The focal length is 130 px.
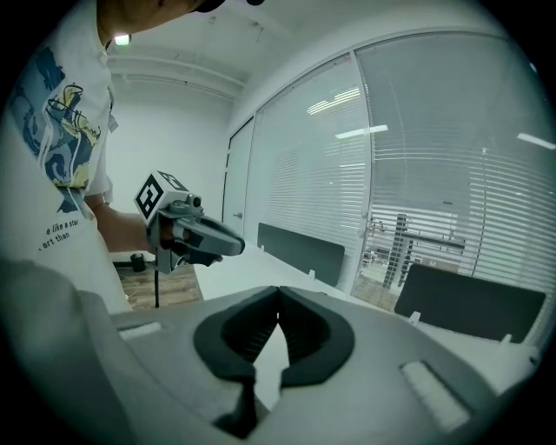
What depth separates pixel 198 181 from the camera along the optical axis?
2.06m

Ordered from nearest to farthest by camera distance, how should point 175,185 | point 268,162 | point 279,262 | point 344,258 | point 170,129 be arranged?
point 175,185
point 344,258
point 279,262
point 268,162
point 170,129

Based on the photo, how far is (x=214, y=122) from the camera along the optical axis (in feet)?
6.69

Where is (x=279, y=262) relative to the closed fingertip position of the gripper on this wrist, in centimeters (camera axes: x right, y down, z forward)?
(0.9, 25.4, 83.3)

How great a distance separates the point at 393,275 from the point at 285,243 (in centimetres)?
67.6

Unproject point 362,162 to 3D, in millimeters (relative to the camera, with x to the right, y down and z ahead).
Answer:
(415, -289, 556)

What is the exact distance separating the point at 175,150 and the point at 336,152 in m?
2.51

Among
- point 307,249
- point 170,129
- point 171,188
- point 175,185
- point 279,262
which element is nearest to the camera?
point 171,188

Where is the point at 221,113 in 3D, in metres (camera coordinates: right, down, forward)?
(-1.147, -2.170, 2.080)

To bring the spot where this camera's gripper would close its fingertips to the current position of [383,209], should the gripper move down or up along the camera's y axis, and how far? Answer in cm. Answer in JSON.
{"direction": "up", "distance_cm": 10.4}

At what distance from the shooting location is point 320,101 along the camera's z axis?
0.71 m

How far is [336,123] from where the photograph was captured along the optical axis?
64.6 centimetres

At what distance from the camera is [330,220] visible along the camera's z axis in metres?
0.69

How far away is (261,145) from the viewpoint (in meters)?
1.26

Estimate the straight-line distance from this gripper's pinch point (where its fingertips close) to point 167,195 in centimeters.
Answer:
17.0

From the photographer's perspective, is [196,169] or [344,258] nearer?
[344,258]

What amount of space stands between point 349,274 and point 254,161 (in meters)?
1.36

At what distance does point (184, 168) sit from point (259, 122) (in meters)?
1.53

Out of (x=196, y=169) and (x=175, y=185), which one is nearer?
(x=175, y=185)

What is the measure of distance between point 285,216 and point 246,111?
1850 millimetres

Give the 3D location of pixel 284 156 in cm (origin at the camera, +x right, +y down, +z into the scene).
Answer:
(4.4, -52.3, 98.8)

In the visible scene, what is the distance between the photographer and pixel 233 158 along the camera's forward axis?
1.91m

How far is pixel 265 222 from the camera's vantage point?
3.819 feet

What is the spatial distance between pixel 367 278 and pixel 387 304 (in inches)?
6.34

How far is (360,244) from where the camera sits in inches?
22.26

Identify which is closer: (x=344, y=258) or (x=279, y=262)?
(x=344, y=258)

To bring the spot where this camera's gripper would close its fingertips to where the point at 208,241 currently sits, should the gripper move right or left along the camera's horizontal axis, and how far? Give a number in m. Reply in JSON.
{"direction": "left", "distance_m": 0.087}
